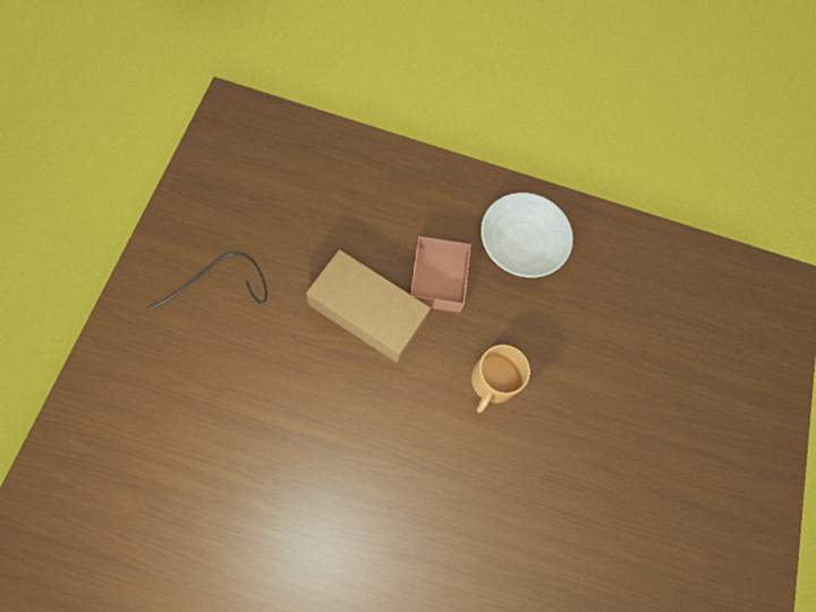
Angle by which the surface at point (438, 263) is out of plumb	90 deg
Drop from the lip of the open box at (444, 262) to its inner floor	1.9 inches
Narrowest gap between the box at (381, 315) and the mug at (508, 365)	5.0 inches
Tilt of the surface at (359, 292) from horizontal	0 deg
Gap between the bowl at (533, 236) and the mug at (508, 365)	6.1 inches
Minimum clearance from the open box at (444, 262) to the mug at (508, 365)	4.0 inches
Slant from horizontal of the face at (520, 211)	40 deg
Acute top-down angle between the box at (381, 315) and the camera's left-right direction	33 deg
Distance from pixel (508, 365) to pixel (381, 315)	10.5 inches
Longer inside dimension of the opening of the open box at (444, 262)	4.8 inches
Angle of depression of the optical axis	71 deg
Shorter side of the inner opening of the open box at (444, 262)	3.9 inches
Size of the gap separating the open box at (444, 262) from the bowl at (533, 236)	1.0 inches
